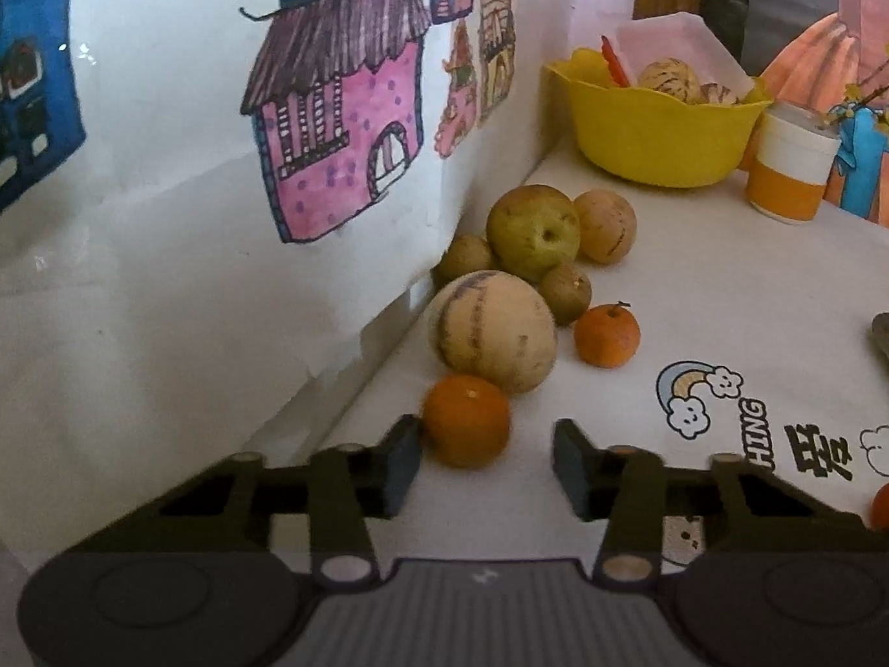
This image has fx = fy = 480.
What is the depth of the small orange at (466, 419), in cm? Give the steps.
Physical size ≈ 3.1 cm
Edges: (466, 375), (466, 468)
Apparent size = 468 - 375 = 93 px
Distance = focal length · physical size / apparent size = 480 · 3.1 / 93 = 16.0 cm
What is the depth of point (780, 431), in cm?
18.3
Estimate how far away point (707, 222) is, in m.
0.36
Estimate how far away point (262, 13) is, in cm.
8.5
